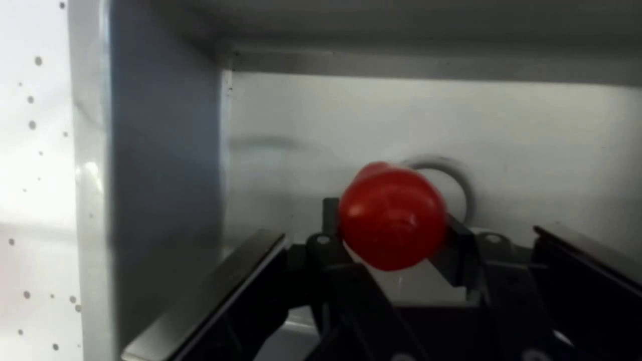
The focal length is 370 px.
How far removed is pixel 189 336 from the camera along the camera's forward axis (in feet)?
0.272

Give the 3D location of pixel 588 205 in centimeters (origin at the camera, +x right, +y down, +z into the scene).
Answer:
(11.6, 1.1, 15.9)

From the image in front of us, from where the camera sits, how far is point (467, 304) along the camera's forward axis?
0.098m

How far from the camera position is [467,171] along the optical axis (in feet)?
0.550

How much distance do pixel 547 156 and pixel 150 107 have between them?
6.53 inches

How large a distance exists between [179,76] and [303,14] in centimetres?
5.8

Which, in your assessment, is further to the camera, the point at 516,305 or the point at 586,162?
the point at 586,162

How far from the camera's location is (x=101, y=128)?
0.124 meters

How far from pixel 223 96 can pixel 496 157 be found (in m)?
0.133

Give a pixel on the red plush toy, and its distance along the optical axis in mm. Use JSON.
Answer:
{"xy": [391, 211], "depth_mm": 129}

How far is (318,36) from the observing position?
0.162 metres

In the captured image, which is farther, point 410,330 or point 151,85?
point 151,85

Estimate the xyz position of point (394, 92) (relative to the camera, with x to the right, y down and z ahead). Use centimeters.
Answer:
(3.4, -4.1, 16.8)

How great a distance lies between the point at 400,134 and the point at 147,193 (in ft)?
0.372

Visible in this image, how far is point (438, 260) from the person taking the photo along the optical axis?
0.145 m

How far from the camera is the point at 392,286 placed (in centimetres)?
18.6

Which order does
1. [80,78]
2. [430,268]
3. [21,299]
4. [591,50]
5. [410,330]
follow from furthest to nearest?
1. [21,299]
2. [430,268]
3. [591,50]
4. [80,78]
5. [410,330]

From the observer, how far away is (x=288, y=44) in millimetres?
171
